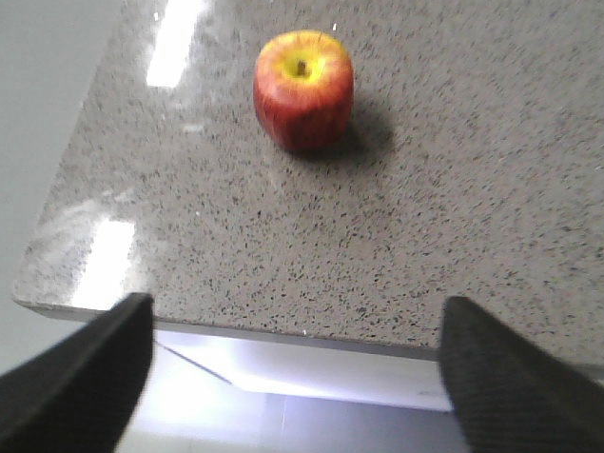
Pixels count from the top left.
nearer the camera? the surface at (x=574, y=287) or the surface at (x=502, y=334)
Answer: the surface at (x=502, y=334)
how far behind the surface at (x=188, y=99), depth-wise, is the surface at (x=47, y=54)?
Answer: By about 1.164 meters.
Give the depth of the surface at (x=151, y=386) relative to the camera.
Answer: It's about 1.086 meters away.
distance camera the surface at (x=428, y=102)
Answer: The camera is 0.348 meters from the surface at (x=428, y=102).
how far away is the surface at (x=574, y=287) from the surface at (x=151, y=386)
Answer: Estimated: 0.999 meters.
